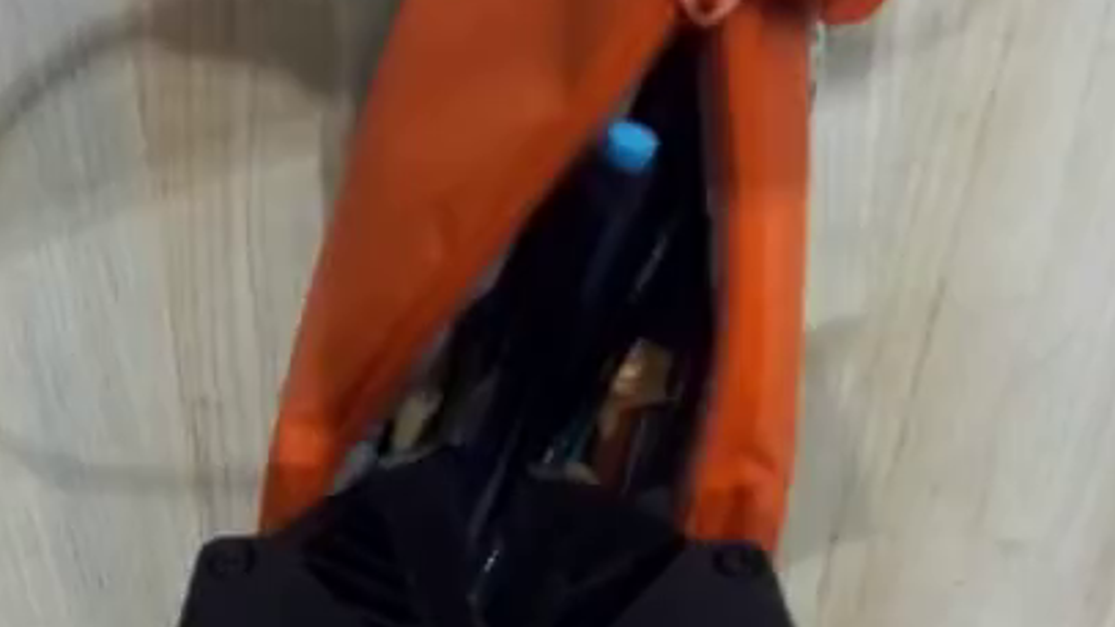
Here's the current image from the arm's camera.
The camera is twenty-five centimetres above the table.
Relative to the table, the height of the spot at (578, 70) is eight centimetres.
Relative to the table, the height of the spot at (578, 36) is eight centimetres.
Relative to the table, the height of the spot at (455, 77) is six centimetres.
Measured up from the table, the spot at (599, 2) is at eight centimetres.
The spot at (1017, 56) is zero centimetres above the table.
